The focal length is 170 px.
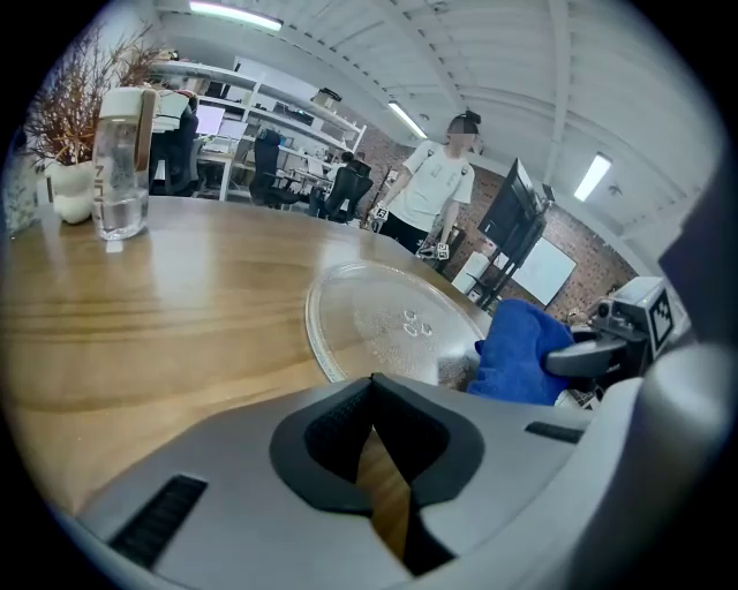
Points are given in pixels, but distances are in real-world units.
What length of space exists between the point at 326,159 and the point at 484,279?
12.149ft

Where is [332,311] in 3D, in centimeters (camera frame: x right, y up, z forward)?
(-3.6, -2.0, 15.7)

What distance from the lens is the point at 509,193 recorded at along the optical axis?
1.071 m

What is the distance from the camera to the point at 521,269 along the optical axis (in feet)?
8.258

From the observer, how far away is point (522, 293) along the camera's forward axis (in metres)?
2.614

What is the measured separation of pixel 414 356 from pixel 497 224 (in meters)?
1.596

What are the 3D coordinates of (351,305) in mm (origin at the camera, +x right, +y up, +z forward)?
(-21, -16, 176)

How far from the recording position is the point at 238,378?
0.276 feet

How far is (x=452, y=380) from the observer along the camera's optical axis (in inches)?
6.05

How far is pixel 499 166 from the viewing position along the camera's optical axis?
2580 mm

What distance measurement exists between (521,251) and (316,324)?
81.73 inches

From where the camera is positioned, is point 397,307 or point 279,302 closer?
point 279,302

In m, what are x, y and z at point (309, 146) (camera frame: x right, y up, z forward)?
(-1.261, 2.929, 2.827)

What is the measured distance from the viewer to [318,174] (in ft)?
7.713

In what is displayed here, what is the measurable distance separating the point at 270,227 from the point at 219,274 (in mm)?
164

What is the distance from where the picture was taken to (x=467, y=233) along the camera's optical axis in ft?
10.485

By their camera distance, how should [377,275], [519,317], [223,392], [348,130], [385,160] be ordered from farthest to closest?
[385,160]
[348,130]
[377,275]
[519,317]
[223,392]

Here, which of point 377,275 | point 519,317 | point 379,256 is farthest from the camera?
point 379,256

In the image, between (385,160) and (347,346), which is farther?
(385,160)

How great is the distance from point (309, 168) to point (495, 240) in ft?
8.483

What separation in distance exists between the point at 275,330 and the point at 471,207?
13.221ft

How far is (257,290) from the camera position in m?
0.148

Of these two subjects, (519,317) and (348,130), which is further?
(348,130)
